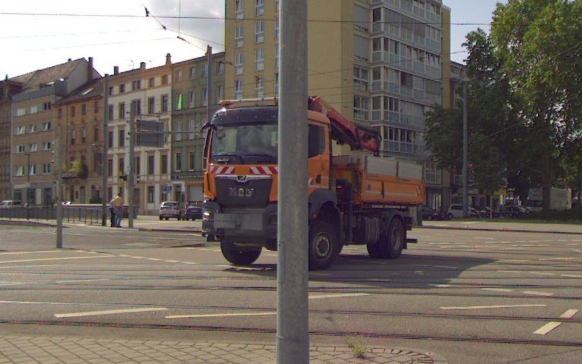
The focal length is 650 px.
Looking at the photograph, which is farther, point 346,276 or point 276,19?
point 346,276

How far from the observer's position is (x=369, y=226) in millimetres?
16333

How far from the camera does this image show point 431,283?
10.8 m

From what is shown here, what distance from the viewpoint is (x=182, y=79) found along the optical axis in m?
74.0

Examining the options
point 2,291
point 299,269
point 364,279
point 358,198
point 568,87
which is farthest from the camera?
point 568,87

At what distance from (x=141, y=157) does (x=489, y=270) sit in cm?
6945

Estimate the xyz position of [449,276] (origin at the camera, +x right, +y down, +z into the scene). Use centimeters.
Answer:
(286, 165, 1180)

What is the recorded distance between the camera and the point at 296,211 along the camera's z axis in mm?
5032

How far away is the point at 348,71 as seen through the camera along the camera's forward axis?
60197 millimetres

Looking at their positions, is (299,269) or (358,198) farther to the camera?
(358,198)

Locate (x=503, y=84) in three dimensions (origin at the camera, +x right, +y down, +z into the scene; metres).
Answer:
(20.01, -8.82, 61.76)

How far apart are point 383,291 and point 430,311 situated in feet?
5.50

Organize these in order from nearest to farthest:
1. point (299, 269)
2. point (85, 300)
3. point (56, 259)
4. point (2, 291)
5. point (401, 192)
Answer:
point (299, 269)
point (85, 300)
point (2, 291)
point (56, 259)
point (401, 192)

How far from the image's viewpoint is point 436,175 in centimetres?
6956

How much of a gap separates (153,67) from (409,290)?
71525 millimetres

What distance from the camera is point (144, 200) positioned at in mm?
78340

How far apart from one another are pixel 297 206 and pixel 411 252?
42.8ft

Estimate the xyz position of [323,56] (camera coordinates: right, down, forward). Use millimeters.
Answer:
(2984, -11078, 60151)

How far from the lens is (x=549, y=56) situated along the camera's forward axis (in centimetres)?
5031

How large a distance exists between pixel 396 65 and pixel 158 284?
56400mm

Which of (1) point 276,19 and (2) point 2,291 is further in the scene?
(2) point 2,291

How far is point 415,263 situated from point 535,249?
19.4ft

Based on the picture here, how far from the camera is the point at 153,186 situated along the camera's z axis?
77181mm
